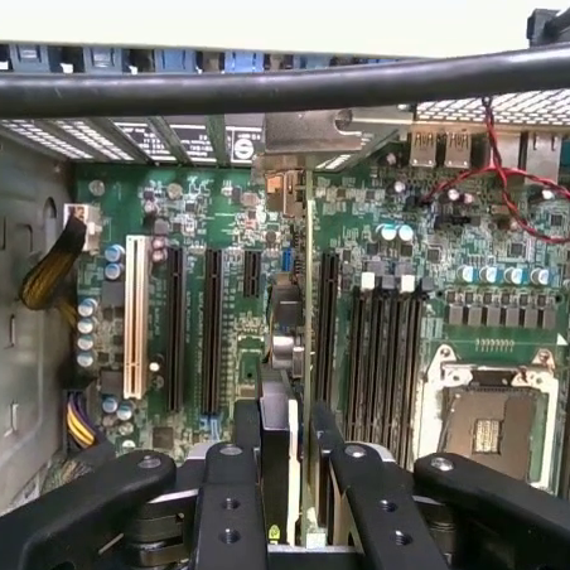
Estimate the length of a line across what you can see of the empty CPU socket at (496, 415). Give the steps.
Physical size ≈ 7.8 cm
Opposite edges: (423, 398), (555, 430)
Size in pixels = √((555 - 423)² + (430 - 398)²) = 136 px
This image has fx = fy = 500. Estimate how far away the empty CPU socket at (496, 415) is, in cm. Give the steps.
Depth = focal length × physical size / size in pixels = 500 × 7.8 / 136 = 28.7 cm
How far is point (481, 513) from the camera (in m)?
0.093
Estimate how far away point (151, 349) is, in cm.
27.2
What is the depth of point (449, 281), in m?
0.270
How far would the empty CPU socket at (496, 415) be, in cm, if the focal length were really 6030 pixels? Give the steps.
Depth = focal length × physical size / size in pixels = 6030 × 7.8 / 136 = 345.8 cm
